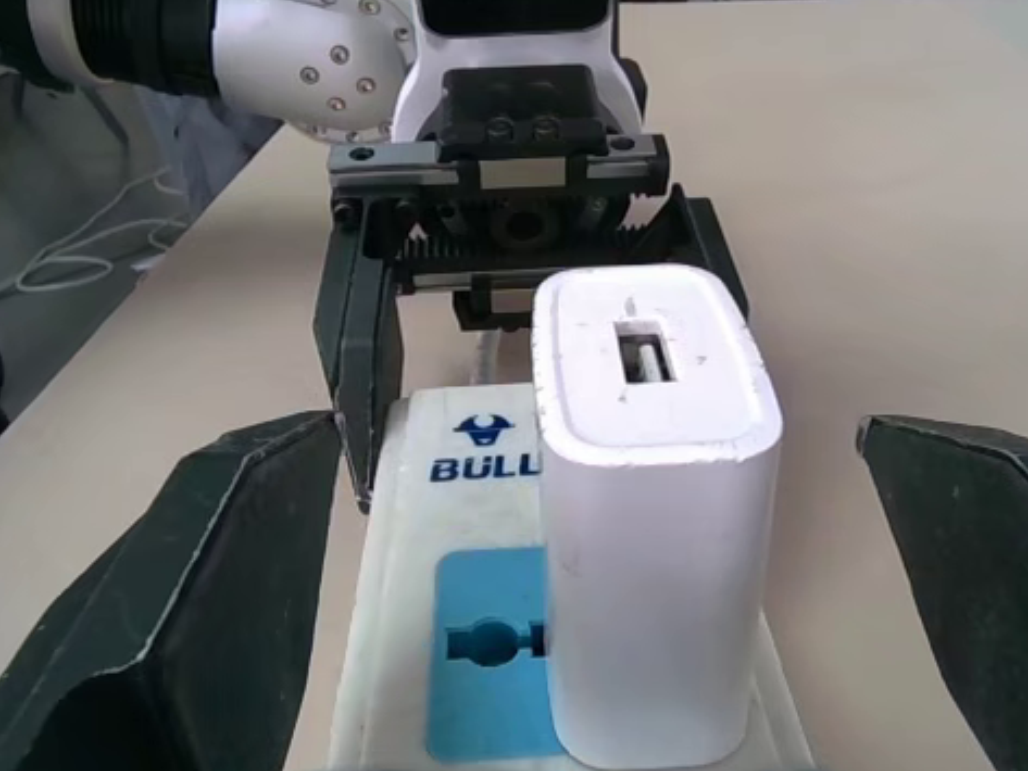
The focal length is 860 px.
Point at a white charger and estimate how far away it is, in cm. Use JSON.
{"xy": [661, 422], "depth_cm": 9.5}
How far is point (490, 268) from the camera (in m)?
0.212
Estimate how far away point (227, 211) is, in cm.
35.4
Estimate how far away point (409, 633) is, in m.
0.127
